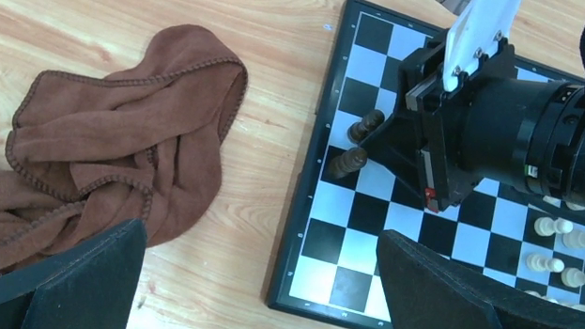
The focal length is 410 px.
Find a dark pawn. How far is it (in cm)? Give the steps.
Position in the image: (355, 135)
Edge pixels: (349, 138), (382, 112)
Apparent size = sqrt((382 - 349)^2 + (138 - 112)^2) = 42 px
Real size: about 3.5 cm
Depth = focal length * real size / apparent size = 410 * 3.5 / 42 = 34.2 cm
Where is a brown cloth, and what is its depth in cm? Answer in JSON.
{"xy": [117, 135], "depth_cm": 29.7}
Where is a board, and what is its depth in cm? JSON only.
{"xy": [325, 289], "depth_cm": 32.5}
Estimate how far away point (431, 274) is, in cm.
10.1
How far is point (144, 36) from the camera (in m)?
0.35
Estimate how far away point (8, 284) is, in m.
0.09
